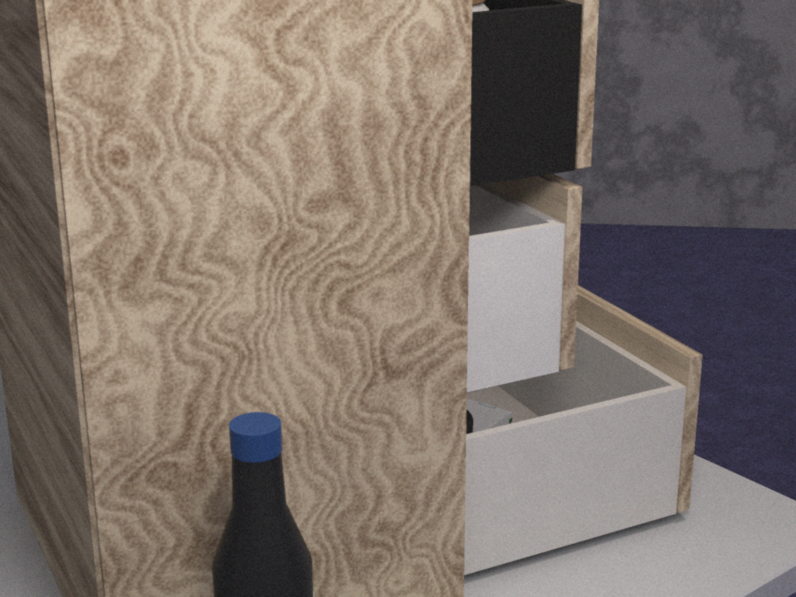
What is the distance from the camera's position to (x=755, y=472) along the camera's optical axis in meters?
2.45

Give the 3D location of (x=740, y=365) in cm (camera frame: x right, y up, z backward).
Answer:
(75.7, -14.9, -289.6)

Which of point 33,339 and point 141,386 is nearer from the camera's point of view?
point 141,386

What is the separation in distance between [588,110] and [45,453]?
0.46m

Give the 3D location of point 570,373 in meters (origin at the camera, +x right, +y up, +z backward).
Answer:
(0.155, -0.068, -1.182)

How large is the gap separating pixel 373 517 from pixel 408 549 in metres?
0.04

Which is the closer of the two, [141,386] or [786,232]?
[141,386]

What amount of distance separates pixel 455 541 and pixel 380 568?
0.06 m

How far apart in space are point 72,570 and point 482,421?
0.40 m

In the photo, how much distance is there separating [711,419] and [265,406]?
194.5 cm

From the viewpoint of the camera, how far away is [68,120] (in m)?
0.74

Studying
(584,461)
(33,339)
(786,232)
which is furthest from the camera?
(786,232)

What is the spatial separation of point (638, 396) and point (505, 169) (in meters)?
0.24

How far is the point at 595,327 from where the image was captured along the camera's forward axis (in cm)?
114.6

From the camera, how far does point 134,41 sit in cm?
73.8

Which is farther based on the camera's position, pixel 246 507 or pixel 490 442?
pixel 490 442

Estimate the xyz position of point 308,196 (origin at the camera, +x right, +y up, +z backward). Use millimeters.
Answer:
(-56, 64, -818)

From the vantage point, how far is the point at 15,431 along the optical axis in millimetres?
1077

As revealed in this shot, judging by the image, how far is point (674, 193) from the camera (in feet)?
12.42

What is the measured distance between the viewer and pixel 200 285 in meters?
0.81

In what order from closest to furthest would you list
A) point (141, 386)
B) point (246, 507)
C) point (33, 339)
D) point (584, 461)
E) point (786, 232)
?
point (246, 507)
point (141, 386)
point (33, 339)
point (584, 461)
point (786, 232)

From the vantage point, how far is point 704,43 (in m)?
3.62

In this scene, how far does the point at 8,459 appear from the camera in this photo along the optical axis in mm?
1199
